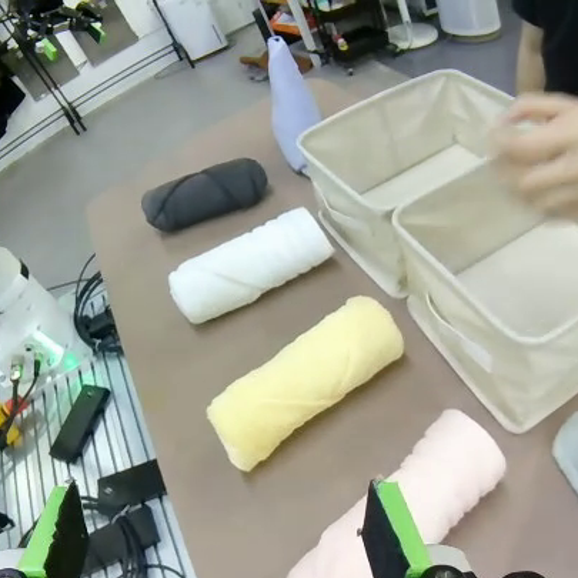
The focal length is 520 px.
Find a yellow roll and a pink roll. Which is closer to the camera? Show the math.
Yellow roll: at (334, 357), depth ≈ 51.7 cm
Pink roll: at (455, 464), depth ≈ 39.7 cm
Depths: 39.7 < 51.7
Closer: pink roll
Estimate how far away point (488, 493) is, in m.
0.435
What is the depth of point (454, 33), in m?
2.506
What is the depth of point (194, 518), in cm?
55.2
